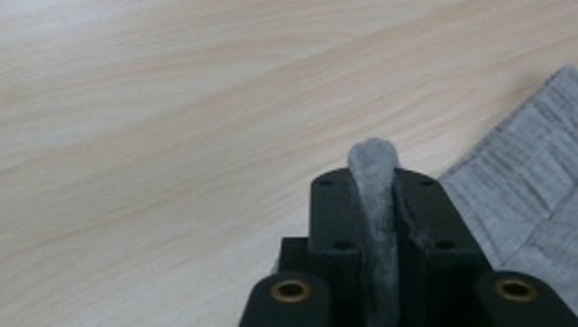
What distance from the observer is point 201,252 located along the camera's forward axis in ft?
0.69

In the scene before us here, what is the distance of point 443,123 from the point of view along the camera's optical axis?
0.25 meters

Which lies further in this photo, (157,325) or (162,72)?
(162,72)

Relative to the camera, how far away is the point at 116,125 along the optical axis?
23.1cm

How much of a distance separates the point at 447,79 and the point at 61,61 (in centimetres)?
19.1

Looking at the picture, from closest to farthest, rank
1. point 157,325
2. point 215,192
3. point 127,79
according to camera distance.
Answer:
point 157,325
point 215,192
point 127,79

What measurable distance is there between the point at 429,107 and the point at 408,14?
0.195 ft

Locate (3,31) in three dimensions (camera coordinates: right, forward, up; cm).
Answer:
(-13.4, 24.8, 6.2)

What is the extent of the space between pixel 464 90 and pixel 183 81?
5.63 inches

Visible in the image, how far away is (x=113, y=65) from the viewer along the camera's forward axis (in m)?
0.24

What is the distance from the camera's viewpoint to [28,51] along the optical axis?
0.24m

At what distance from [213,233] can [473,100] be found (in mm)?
149

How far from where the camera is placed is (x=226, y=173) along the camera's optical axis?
0.23 m

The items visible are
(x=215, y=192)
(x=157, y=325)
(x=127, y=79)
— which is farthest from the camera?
(x=127, y=79)

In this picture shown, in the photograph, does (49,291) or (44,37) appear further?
(44,37)

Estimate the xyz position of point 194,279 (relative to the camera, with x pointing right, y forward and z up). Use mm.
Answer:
(-38, 205, -47)

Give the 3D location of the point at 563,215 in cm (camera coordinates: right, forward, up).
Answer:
(12.1, 21.1, -2.3)

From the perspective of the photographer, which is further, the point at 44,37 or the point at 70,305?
the point at 44,37

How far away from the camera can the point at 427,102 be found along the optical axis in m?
0.25

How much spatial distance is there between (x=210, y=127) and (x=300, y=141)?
42 mm

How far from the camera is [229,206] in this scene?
0.721 ft

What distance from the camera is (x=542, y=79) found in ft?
0.87

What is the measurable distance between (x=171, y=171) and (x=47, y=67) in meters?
0.08
